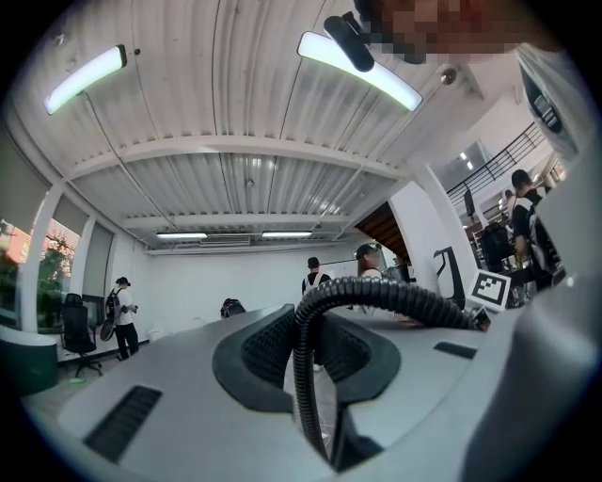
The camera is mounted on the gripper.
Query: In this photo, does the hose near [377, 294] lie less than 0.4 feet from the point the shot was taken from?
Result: yes
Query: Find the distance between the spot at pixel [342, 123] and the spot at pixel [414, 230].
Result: roughly 7.3 feet
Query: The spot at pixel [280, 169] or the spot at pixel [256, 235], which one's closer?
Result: The closer one is the spot at pixel [280, 169].
